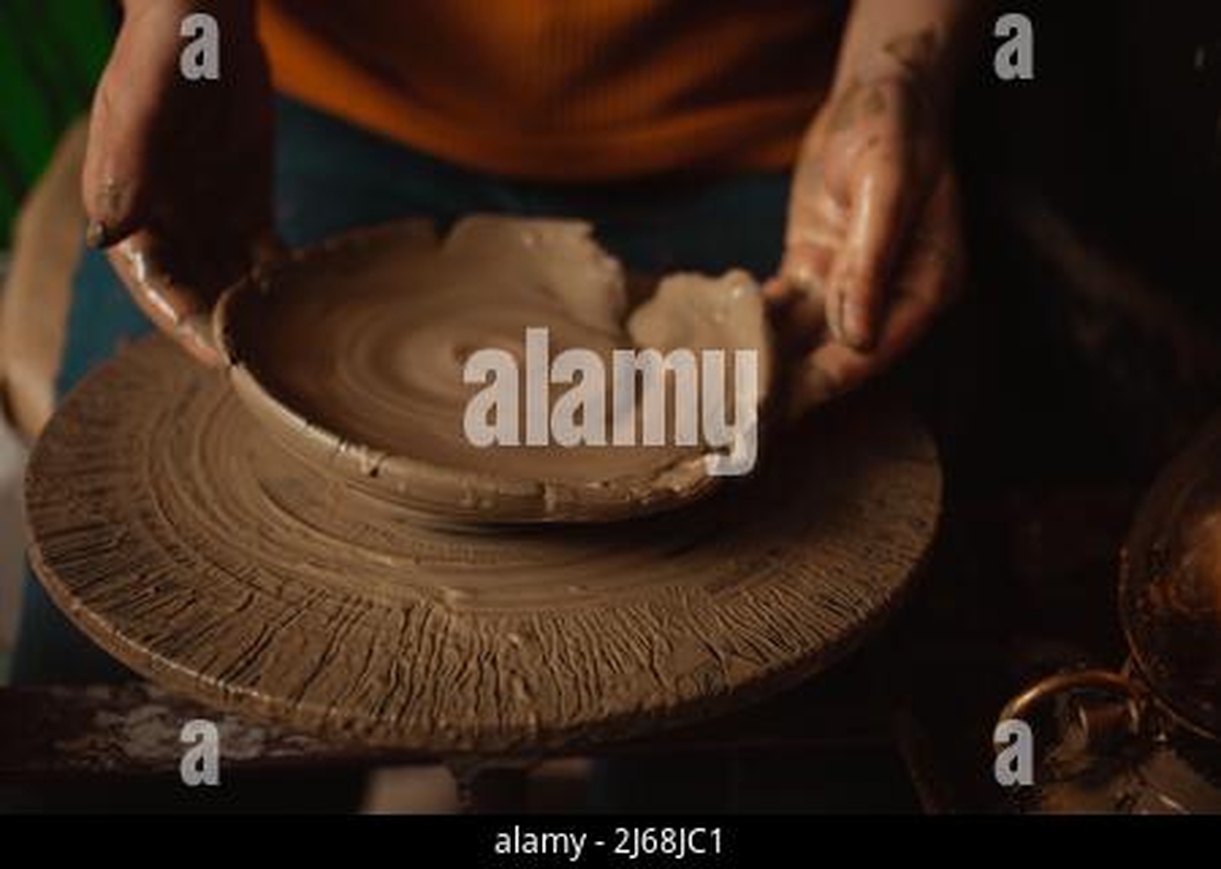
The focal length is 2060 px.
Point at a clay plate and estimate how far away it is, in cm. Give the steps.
Location: (413, 343)
Edge pixels: (223, 348), (766, 376)
Size in pixels = sqrt((766 - 223)^2 + (376 - 348)^2) = 544 px
True size: about 19.7 cm
Distance from the camera = focal length * true size / size in pixels = 2060 * 19.7 / 544 = 74.6 cm
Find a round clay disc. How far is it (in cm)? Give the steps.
Location: (451, 598)
Edge pixels: (36, 549), (899, 598)
Size in pixels = sqrt((899 - 36)^2 + (598 - 549)^2) = 864 px
True size: about 28.6 cm
Distance from the camera = focal length * true size / size in pixels = 2060 * 28.6 / 864 = 68.2 cm
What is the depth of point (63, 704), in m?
0.72
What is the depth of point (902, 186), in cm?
75.4
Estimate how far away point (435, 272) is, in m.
0.80
